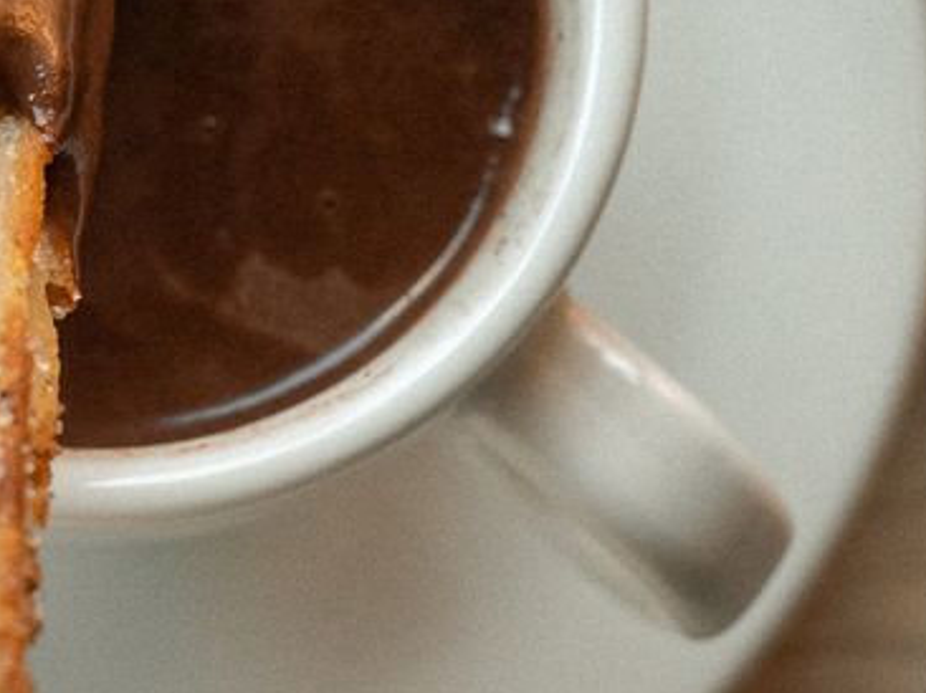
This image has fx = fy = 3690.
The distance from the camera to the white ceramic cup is 289 millimeters.
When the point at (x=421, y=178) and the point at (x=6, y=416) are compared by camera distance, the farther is the point at (x=421, y=178).
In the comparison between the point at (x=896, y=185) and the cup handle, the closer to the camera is the cup handle.
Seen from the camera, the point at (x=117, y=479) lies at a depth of 280 millimeters.
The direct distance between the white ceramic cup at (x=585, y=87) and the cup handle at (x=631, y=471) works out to 30 millimeters.
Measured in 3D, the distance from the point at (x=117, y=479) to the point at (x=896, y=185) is 84 millimeters.
